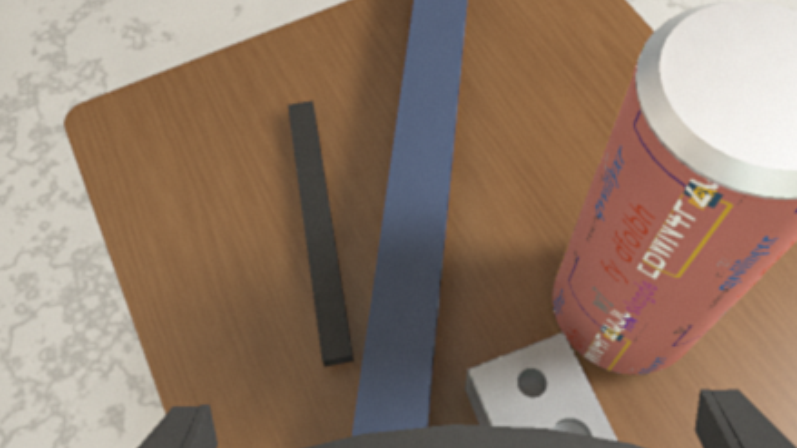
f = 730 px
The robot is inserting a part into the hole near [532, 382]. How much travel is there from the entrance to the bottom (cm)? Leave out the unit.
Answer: 1.0
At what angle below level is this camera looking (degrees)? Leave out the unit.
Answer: 62
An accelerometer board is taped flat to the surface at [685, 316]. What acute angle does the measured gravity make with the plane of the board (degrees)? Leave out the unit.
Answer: 0
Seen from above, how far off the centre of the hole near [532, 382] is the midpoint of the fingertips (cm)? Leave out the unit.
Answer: 4.6
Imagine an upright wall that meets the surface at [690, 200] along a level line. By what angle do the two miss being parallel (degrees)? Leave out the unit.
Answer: 0
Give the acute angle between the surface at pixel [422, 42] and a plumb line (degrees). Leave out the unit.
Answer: 90
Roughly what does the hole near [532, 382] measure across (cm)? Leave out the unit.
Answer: 1.0
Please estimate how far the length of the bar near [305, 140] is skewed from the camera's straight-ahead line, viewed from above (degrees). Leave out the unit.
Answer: 6
